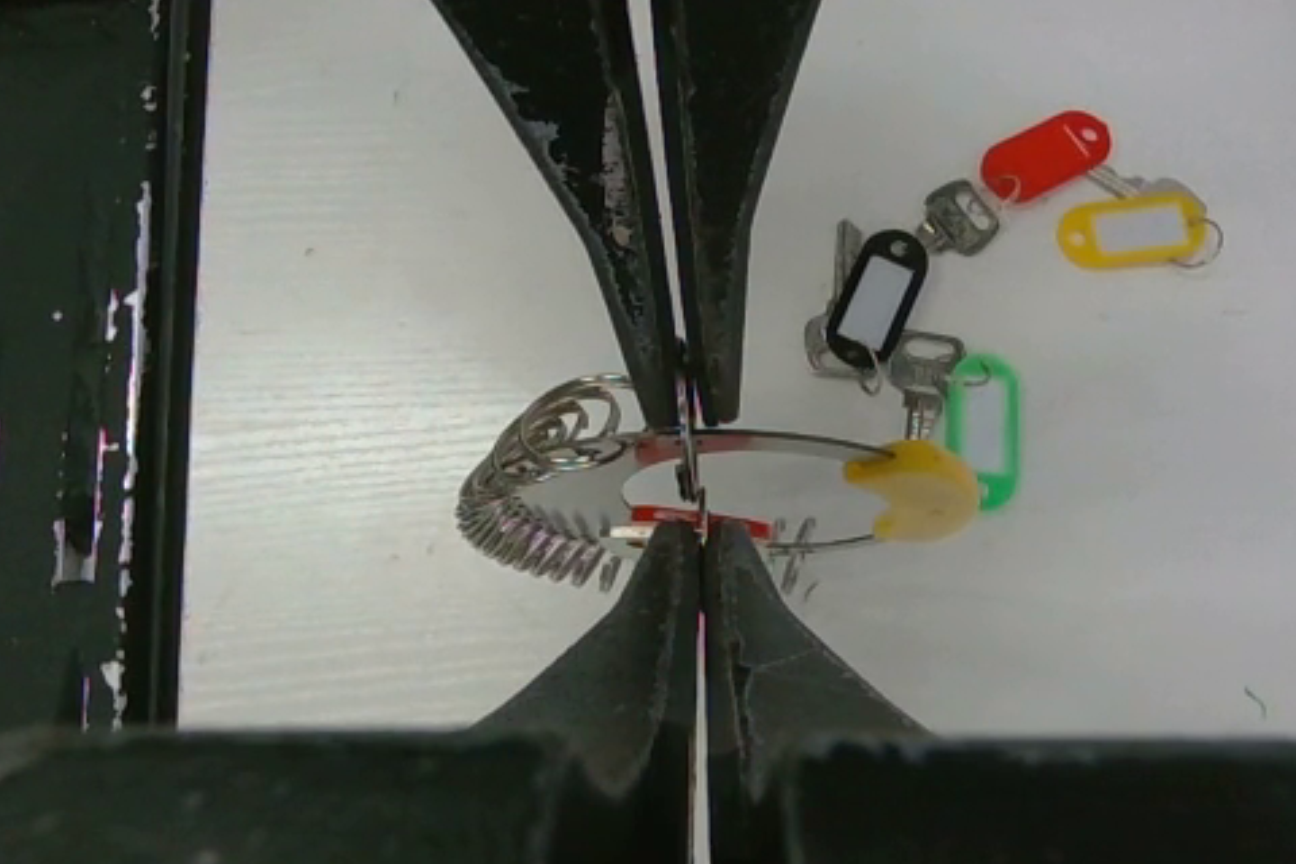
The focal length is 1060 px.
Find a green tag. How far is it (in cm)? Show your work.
Location: (984, 384)
Edge pixels: (982, 355), (982, 511)
Size in pixels = 511 - 355 = 156 px
Actual size ~ 4.9 cm
Depth = focal length * actual size / size in pixels = 1060 * 4.9 / 156 = 33.3 cm
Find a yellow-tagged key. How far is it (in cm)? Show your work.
Location: (1129, 230)
Edge pixels: (1059, 240), (1204, 224)
Size in pixels = sqrt((1204 - 1059)**2 + (240 - 224)**2) = 146 px
Actual size ~ 5.0 cm
Depth = focal length * actual size / size in pixels = 1060 * 5.0 / 146 = 36.3 cm
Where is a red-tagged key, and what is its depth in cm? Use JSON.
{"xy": [1062, 147], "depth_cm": 34.3}
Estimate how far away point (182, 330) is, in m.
0.311
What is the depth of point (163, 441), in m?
0.302
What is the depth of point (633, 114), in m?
0.109
